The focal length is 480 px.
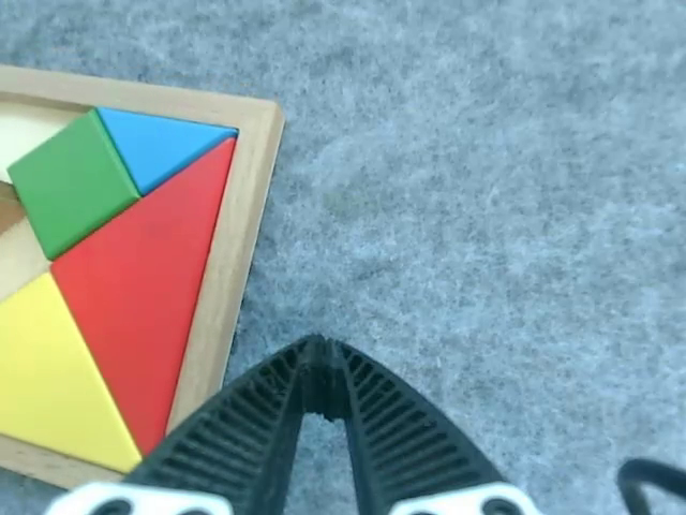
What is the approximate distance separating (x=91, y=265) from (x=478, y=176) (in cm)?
11.4

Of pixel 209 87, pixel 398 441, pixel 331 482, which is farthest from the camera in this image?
pixel 209 87

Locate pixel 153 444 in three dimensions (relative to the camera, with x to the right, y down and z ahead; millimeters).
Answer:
(-54, 50, 131)

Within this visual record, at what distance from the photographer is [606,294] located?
0.419ft

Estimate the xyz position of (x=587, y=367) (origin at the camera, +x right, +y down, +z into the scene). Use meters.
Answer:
(0.060, 0.028, 0.126)

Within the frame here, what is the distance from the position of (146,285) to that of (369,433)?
8.1 centimetres

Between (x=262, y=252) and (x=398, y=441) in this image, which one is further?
(x=262, y=252)

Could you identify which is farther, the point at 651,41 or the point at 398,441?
the point at 651,41

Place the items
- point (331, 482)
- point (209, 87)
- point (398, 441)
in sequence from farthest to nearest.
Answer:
1. point (209, 87)
2. point (331, 482)
3. point (398, 441)

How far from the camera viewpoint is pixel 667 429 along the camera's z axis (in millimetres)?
121

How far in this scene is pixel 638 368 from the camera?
4.89 inches

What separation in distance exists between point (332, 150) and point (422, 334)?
0.197ft

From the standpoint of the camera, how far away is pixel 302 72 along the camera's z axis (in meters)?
0.15

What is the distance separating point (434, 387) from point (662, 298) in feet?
0.21

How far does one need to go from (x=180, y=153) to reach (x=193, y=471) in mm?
92

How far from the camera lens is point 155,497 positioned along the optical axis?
0.07m

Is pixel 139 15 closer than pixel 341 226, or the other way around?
pixel 341 226

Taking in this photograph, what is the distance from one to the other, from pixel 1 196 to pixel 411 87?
0.13 metres

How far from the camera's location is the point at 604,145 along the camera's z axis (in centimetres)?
13.3

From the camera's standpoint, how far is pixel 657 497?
0.12m

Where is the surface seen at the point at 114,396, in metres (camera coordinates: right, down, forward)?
(-0.066, 0.038, 0.134)

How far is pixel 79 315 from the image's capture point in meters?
0.14

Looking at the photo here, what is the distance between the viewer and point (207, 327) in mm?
134
